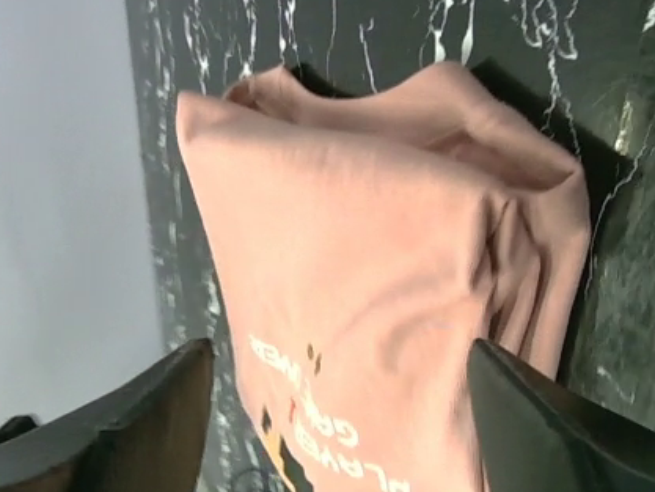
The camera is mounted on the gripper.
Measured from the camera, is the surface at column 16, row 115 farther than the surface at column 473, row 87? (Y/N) Y
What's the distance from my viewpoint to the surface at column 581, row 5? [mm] 160 mm
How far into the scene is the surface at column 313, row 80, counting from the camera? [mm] 301 mm
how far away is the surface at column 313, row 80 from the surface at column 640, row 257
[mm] 188 mm
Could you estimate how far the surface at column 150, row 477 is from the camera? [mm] 96 mm
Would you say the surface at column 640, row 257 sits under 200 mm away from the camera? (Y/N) Y
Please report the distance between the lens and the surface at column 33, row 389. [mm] 813 mm
